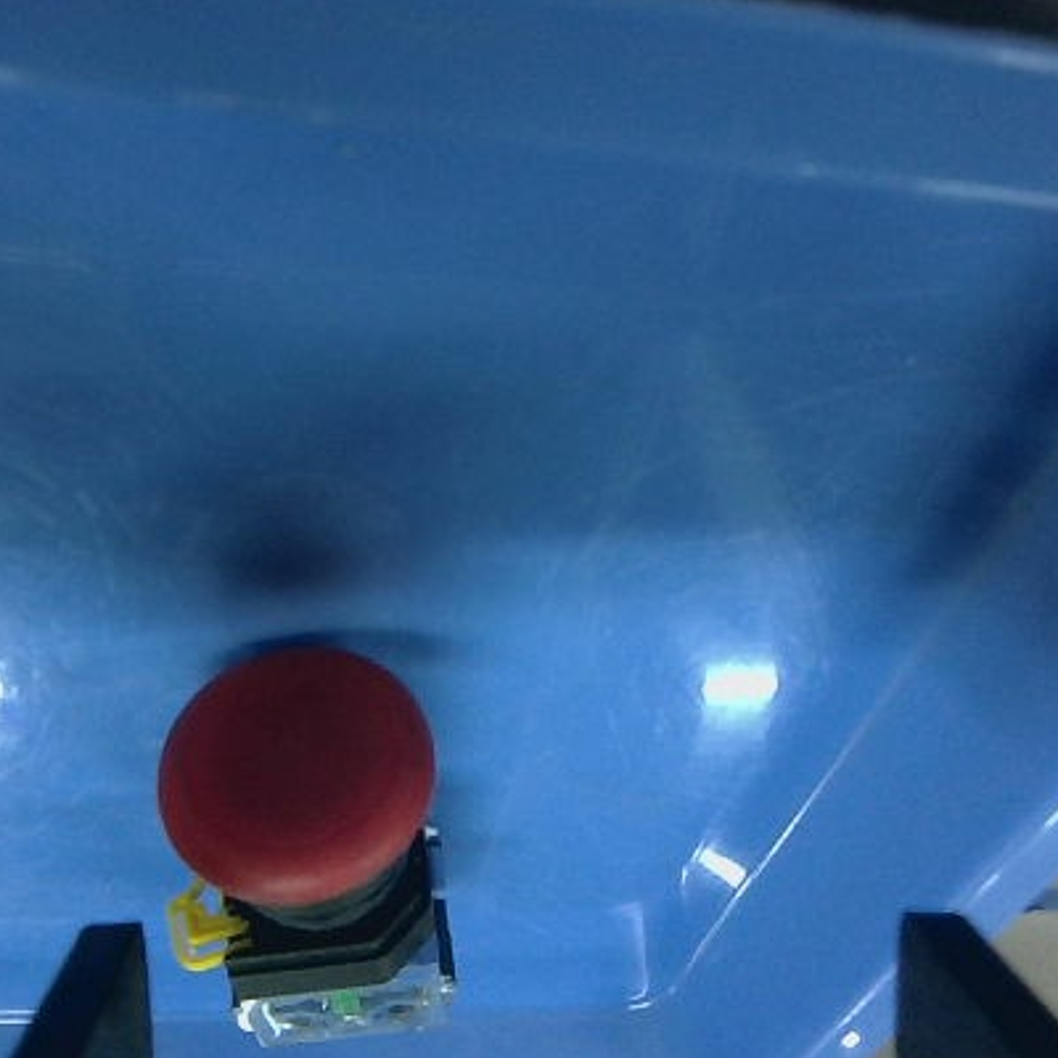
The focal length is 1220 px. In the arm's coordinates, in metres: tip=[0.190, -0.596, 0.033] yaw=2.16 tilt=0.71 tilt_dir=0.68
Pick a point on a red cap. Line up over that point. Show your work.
Red cap: pixel (294, 776)
Where the gripper would land: (476, 691)
Gap right in the picture: about -0.027 m
Gap up in the picture: about 0.019 m, ignoring height (the point only appears below the landing spot because of the viewpoint)
Picture right, in the arm's axes = (cos(yaw), sin(yaw)) = (cos(2.16), sin(2.16)) = (-0.556, 0.831)
Picture up, in the arm's axes = (-sin(yaw), cos(yaw)) = (-0.831, -0.556)
Move = gap right * picture right + gap up * picture up = -0.027 * (-0.556, 0.831) + 0.019 * (-0.831, -0.556) = (-0.001, -0.033) m
Target = tip + move = (0.190, -0.596) + (-0.001, -0.033) = (0.189, -0.629) m
Distance to move = sqrt((-0.001)^2 + (-0.033)^2) = 0.033 m
Lined up to begin with (within 0.02 m)? 0.033 >= 0.02, so no
